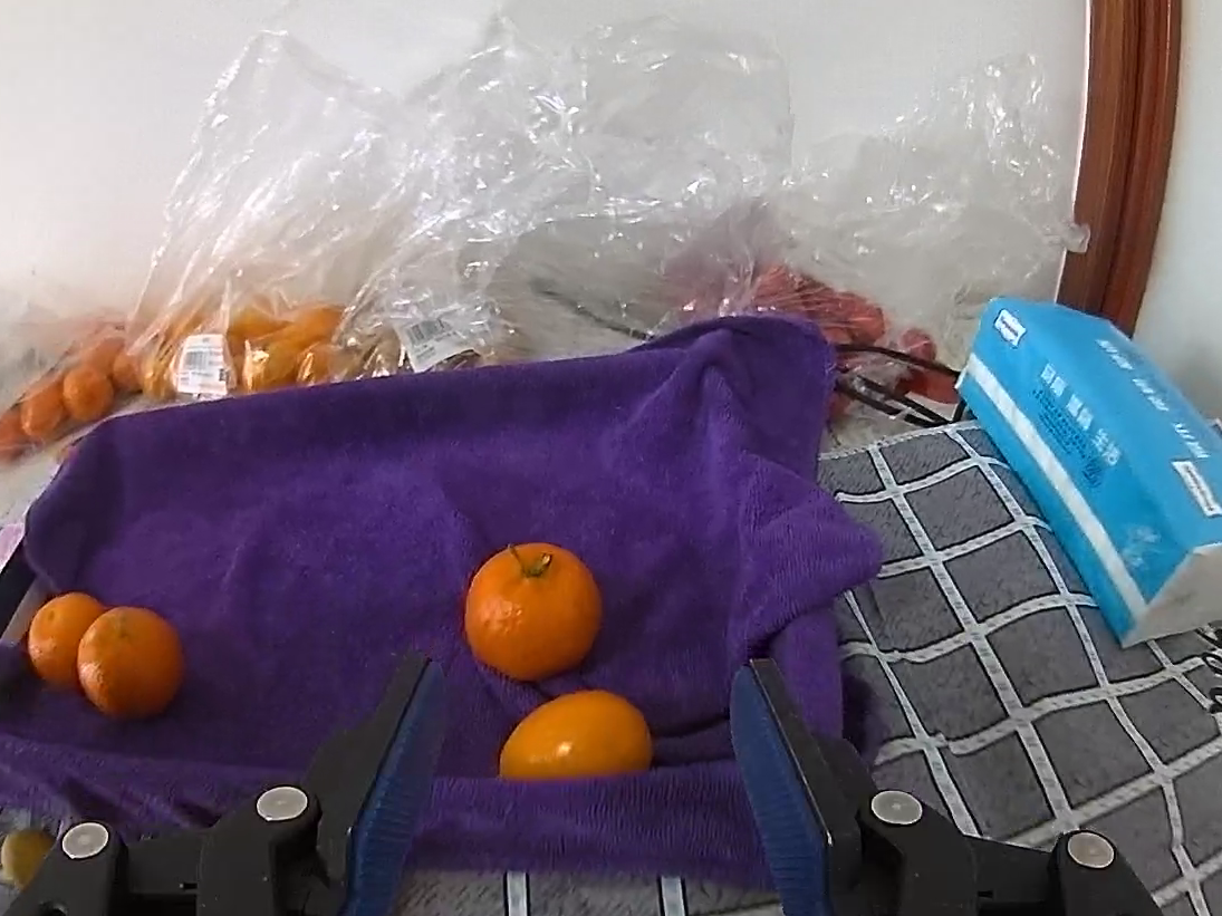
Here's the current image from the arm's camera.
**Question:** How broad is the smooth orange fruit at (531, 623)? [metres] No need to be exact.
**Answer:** The span of the smooth orange fruit at (531, 623) from edge to edge is 0.04 m.

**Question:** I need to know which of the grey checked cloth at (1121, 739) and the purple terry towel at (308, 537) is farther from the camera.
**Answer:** In this photo, of the grey checked cloth at (1121, 739) and the purple terry towel at (308, 537), the more distant one is the purple terry towel.

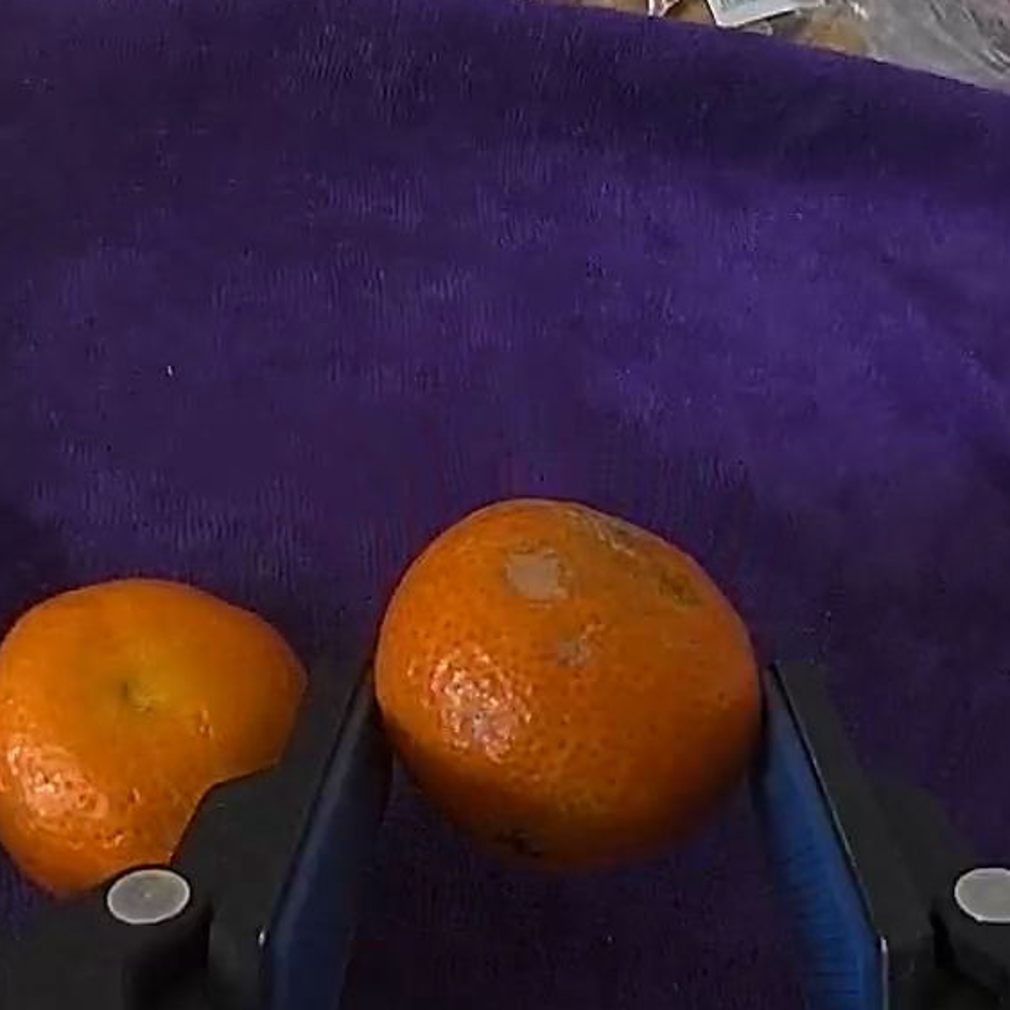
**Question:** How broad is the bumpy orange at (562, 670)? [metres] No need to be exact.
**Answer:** The span of the bumpy orange at (562, 670) from edge to edge is 0.04 m.

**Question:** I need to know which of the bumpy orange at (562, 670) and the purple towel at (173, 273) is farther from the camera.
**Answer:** In this photo, of the bumpy orange at (562, 670) and the purple towel at (173, 273), the more distant one is the purple towel.

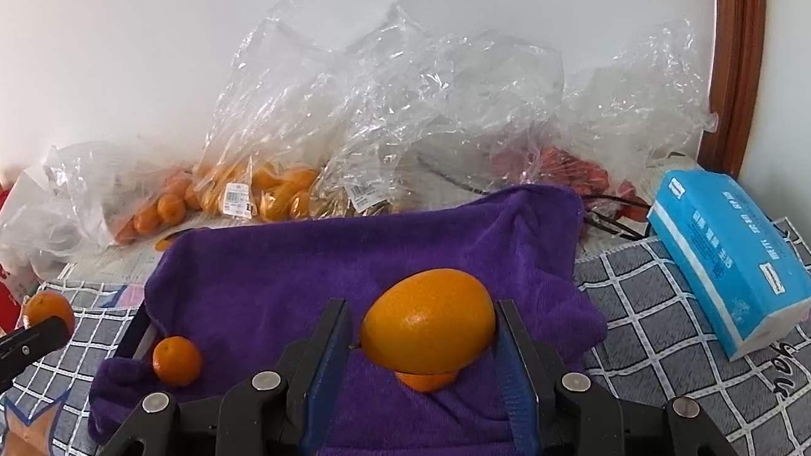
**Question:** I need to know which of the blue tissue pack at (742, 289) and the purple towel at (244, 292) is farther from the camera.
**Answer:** In this photo, of the blue tissue pack at (742, 289) and the purple towel at (244, 292), the more distant one is the purple towel.

